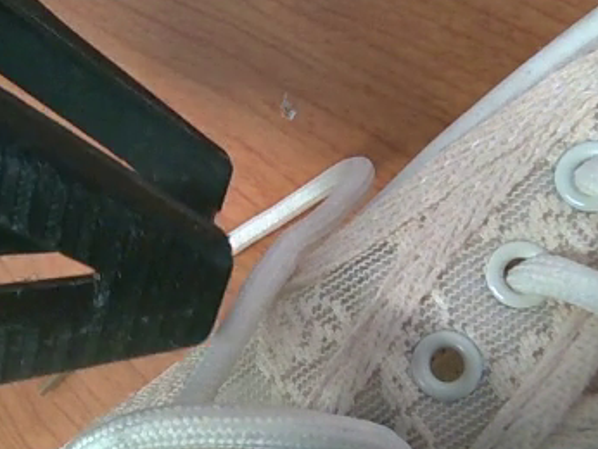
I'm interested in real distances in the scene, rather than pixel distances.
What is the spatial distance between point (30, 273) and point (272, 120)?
0.308 feet

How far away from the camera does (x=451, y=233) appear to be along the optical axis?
9.2 centimetres

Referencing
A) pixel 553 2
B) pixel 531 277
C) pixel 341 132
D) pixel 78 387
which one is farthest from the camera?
pixel 78 387

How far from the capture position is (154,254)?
0.079m

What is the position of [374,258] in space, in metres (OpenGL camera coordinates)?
(0.011, -0.005, -0.095)

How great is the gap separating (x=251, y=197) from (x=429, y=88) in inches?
2.03

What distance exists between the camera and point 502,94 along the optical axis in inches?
3.78

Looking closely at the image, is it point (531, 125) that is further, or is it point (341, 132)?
point (341, 132)

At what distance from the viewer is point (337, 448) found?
78 mm

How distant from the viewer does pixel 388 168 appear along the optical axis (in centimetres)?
15.4

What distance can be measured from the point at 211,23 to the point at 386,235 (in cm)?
11.4

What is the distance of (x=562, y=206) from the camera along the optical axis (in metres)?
0.087

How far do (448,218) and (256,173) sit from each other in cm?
8.7

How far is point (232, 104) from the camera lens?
18.0cm

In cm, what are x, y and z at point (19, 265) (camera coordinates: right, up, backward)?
(-8.8, -1.3, -21.1)

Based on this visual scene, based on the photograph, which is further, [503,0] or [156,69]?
[156,69]

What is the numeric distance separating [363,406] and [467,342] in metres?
0.017

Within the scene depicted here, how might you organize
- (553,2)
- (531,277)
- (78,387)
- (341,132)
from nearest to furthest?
(531,277)
(553,2)
(341,132)
(78,387)

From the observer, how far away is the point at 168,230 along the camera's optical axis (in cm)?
7.9

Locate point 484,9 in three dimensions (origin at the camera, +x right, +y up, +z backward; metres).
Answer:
(0.041, 0.047, -0.149)

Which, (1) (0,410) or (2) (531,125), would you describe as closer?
(2) (531,125)

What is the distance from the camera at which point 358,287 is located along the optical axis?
0.095 m

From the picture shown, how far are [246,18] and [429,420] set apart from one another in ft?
0.418
